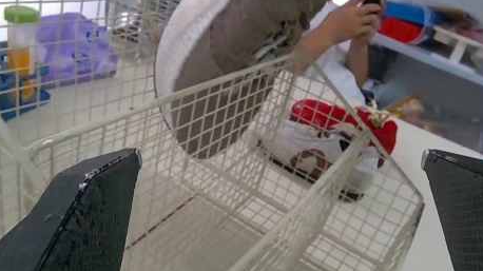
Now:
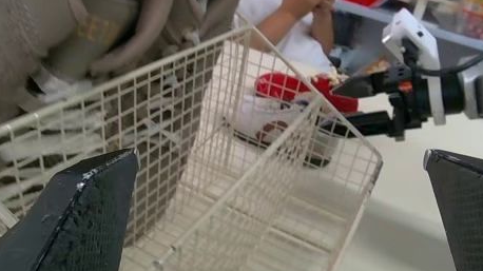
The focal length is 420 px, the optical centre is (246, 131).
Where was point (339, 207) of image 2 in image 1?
[371, 245]
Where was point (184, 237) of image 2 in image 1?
[236, 267]
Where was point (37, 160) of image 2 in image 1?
hidden
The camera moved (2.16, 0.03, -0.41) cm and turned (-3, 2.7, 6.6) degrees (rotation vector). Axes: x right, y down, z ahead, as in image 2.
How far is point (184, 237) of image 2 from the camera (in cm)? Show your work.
In image 1: (236, 267)
Lens distortion: small
Corrected for the turn = (236, 267) rotated by (3, -2.7, -6.6) degrees = (231, 245)
Parallax in x = 231 - 184 = 47 px
Pixels from centre = 231 - 246 = -15 px
Depth = (focal length * move right - pixels from centre * move ahead) / parallax = (420 * 2.16 - (-15) * (-0.41)) / 47 = (907.2 - 6.15) / 47 = 901.05 / 47 = 19.2 cm
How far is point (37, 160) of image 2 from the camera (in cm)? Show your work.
In image 1: hidden, so can't triangulate
Estimated depth ≈ 21.1 cm
